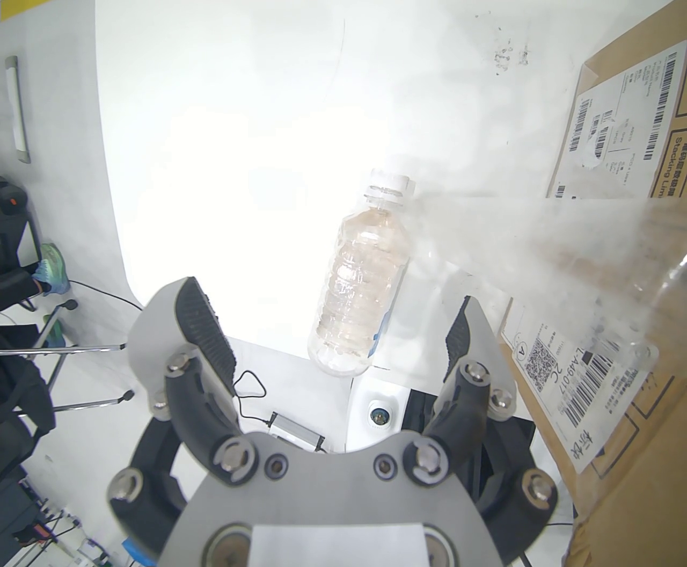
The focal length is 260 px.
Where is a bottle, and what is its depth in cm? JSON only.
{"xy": [373, 242], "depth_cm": 19.5}
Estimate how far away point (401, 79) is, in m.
0.19
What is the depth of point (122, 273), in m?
1.20
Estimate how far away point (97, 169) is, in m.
1.03
